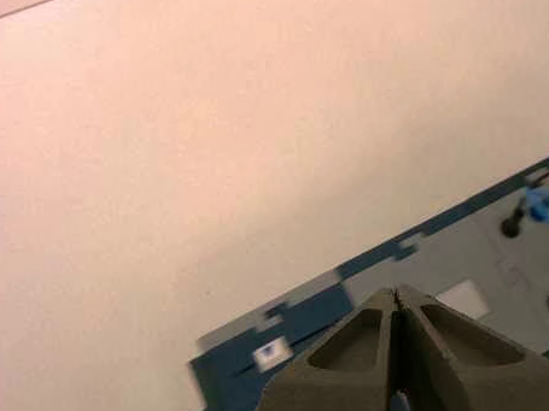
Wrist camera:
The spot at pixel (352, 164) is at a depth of 45.7 centimetres.
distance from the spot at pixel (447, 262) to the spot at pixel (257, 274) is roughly 17.5 centimetres
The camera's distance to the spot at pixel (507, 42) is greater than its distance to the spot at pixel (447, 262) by 15.5 centimetres.
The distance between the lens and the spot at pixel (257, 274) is 43.8 centimetres.
